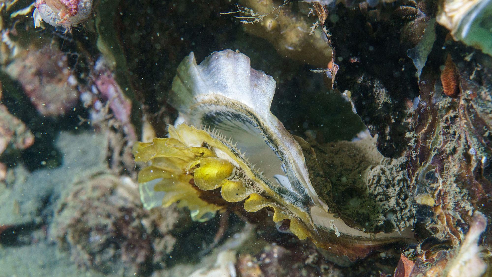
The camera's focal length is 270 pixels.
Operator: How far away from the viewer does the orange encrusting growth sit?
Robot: approximately 9.8 cm
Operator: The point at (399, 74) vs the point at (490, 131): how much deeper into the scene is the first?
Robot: approximately 3.8 cm
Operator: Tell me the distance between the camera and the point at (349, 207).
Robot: approximately 14.3 cm
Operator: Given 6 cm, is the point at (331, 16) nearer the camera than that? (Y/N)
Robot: N
